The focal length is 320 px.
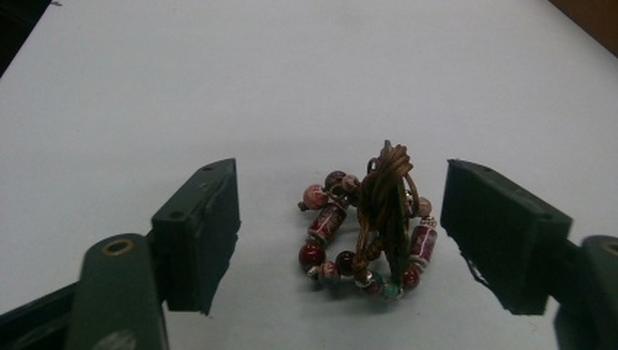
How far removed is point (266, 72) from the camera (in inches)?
7.55

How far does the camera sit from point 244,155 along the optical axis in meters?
0.151

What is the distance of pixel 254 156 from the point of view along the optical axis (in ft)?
0.494

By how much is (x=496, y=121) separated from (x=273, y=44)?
0.146 metres

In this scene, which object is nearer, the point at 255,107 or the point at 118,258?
the point at 118,258

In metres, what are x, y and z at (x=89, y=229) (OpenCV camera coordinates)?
(-0.086, 0.021, 0.122)

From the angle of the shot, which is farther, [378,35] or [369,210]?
[378,35]

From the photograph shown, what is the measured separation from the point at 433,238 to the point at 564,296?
0.063 m

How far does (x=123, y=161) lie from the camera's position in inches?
5.65

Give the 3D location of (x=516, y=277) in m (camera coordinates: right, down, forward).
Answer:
(0.046, 0.023, 0.070)

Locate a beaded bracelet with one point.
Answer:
(365, 234)

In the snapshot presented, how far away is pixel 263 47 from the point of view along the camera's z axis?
0.207 meters

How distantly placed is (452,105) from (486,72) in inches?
1.98

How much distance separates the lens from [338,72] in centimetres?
19.7

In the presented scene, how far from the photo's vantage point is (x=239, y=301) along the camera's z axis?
0.111 m

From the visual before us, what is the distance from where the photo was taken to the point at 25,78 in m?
0.173

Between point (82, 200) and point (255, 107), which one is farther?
point (255, 107)

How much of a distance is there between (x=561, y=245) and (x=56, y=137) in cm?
19.5
